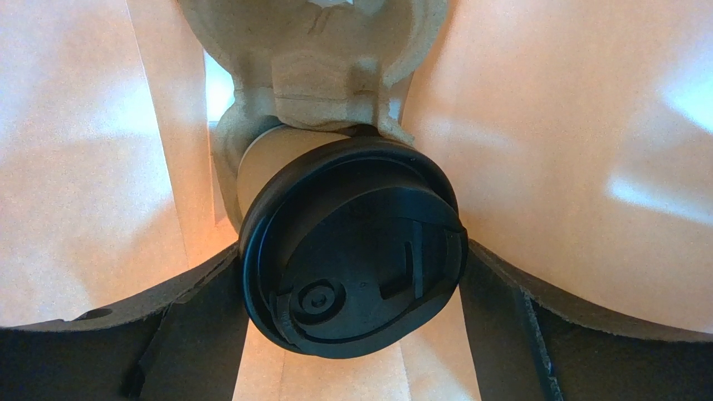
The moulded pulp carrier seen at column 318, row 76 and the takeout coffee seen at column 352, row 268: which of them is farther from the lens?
The moulded pulp carrier.
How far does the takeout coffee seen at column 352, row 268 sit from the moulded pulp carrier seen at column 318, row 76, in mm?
Roughly 80 mm.
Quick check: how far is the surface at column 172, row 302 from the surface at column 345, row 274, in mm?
Roughly 57 mm.
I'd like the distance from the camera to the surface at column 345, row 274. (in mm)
Roughly 124 mm.
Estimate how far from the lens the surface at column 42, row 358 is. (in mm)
Roughly 48 mm.
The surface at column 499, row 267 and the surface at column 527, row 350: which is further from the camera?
The surface at column 499, row 267.
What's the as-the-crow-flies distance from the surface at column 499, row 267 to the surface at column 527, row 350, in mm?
Roughly 28 mm.
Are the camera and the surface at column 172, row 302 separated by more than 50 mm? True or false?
True.
